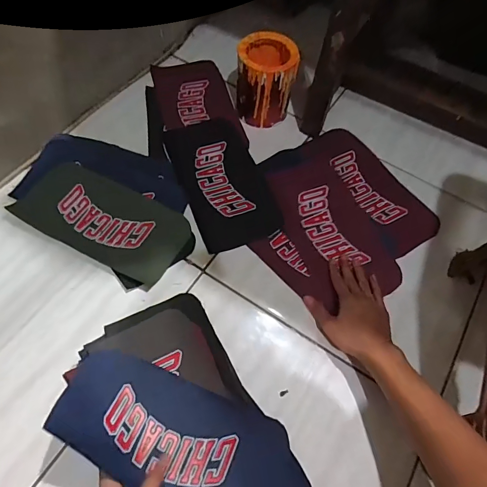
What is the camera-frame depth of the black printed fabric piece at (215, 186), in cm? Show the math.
Edge pixels: (201, 122), (251, 243)
Actual size across the line of sight ≈ 24.4 cm
Apparent size = √((251 - 201)² + (243 - 122)²) = 131 px
Focal length ≈ 390 px
Distance = focal length × actual size / apparent size = 390 × 24.4 / 131 = 72.6 cm
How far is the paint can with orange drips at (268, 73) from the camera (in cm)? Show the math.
Edge pixels: (269, 31), (267, 128)
Actual size across the line of sight ≈ 18.9 cm
Apparent size = √((269 - 267)² + (128 - 31)²) = 97 px
Distance = focal length × actual size / apparent size = 390 × 18.9 / 97 = 76.0 cm
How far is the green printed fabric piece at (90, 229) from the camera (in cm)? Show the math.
Edge pixels: (36, 183), (181, 260)
Actual size across the line of sight ≈ 28.1 cm
Apparent size = √((181 - 36)² + (260 - 183)²) = 164 px
Distance = focal length × actual size / apparent size = 390 × 28.1 / 164 = 66.8 cm
